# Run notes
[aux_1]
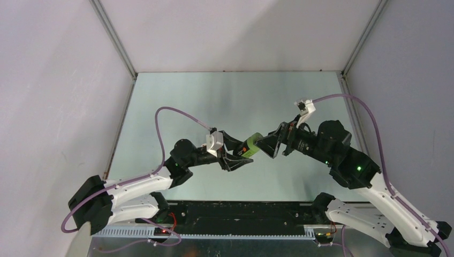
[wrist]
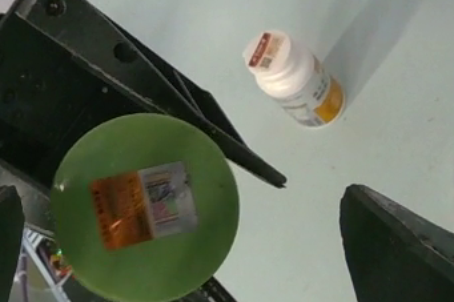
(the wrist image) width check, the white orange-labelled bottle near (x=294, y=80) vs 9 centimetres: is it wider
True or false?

False

